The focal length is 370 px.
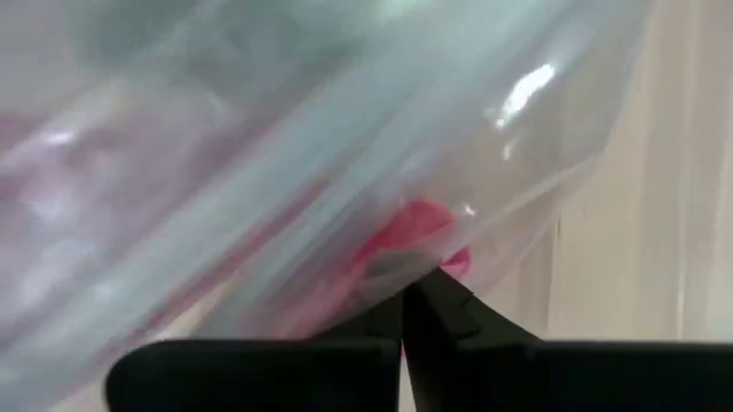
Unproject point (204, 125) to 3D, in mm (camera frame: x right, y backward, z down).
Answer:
(-67, -152, -33)

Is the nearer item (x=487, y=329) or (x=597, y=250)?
(x=487, y=329)

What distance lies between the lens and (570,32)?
6.30 inches

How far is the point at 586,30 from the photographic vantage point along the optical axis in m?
0.161

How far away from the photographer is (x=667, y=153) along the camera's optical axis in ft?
0.564

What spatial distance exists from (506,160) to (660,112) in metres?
0.078

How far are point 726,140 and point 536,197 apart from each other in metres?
0.097

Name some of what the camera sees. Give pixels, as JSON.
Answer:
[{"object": "red-pink bandage", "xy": [423, 223]}]

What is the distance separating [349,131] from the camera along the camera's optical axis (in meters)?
0.155

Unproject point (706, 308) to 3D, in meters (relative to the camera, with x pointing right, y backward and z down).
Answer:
(0.170, -0.182, 0.052)

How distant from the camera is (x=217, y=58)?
14.8 centimetres

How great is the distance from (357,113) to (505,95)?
0.066m

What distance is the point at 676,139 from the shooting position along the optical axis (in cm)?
17.2

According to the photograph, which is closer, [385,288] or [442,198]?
[385,288]

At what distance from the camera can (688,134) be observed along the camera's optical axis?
0.564ft

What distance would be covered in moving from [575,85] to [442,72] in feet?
0.204

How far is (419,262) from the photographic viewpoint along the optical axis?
0.093 m

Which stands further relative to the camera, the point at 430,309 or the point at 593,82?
the point at 593,82
